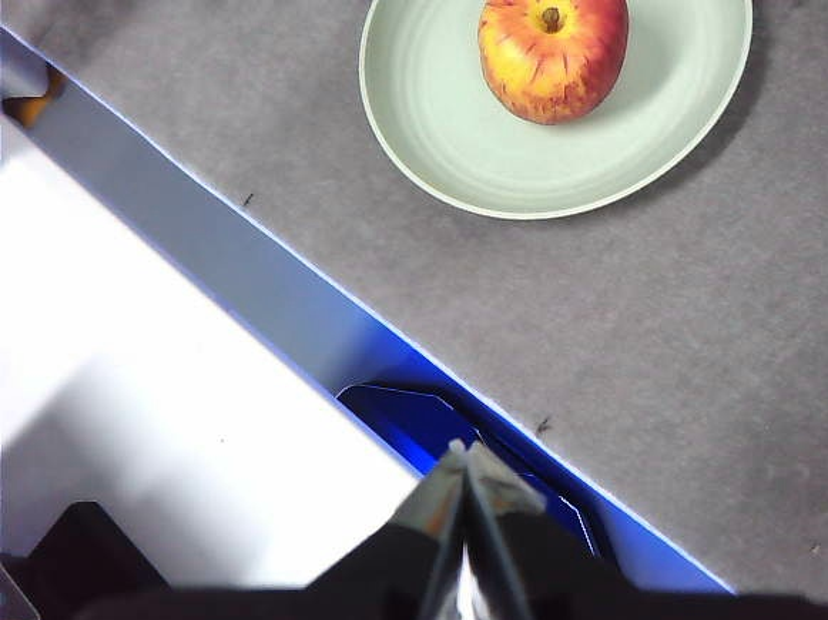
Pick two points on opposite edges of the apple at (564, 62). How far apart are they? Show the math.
True span ≈ 6.5 cm
Edges: (480, 62), (622, 62)
Span in the image = 622 - 480 = 142 px
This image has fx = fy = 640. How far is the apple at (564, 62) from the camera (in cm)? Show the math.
Distance from the camera = focal length × true span / span in the image = 640 × 6.5 / 142 = 29.3 cm
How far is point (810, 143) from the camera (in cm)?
31.1
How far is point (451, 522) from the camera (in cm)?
10.3
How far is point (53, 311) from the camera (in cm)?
39.7
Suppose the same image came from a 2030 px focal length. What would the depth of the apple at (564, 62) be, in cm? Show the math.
Distance from the camera = focal length × true span / span in the image = 2030 × 6.5 / 142 = 92.9 cm
